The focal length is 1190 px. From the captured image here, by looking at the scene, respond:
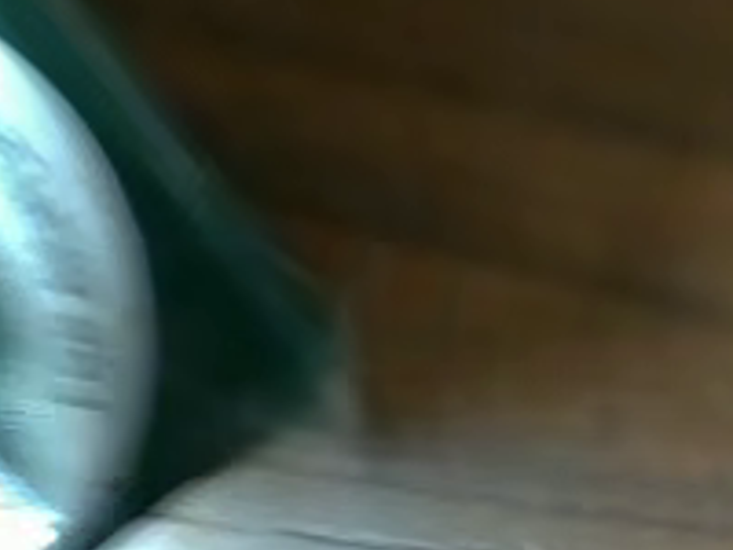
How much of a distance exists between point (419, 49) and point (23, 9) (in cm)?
3.8

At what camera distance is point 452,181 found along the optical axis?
112mm

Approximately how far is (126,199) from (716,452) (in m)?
0.06

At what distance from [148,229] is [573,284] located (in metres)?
0.04

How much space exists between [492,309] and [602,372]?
12 millimetres

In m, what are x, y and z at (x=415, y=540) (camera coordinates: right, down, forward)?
(0.004, 0.026, 0.118)

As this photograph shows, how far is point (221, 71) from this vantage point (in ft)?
0.36

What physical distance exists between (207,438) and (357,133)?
0.03m

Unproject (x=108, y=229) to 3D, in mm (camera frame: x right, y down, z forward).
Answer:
(-19, -3, 85)

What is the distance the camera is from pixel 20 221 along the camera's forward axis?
0.08 metres

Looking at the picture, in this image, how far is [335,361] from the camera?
11.4 cm

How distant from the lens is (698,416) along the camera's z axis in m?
0.12

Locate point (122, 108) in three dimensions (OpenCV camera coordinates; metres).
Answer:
(-0.019, -0.013, 0.090)

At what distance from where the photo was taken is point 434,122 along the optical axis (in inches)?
4.35

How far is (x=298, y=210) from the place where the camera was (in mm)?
111

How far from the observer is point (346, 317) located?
0.11 meters

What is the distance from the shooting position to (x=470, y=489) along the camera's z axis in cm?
11.7
